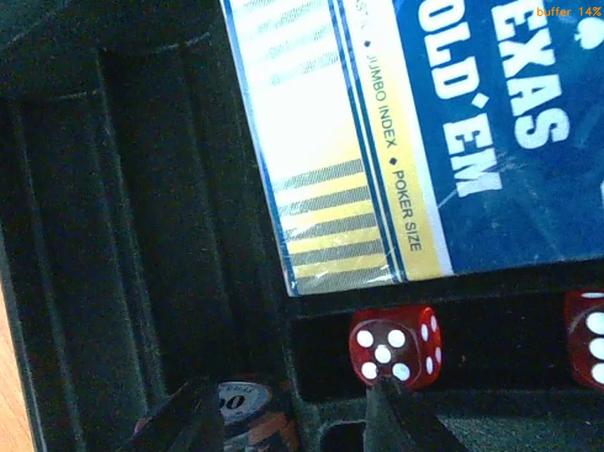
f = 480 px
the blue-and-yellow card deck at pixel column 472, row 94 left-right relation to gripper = right
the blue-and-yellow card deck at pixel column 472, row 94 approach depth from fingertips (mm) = 8
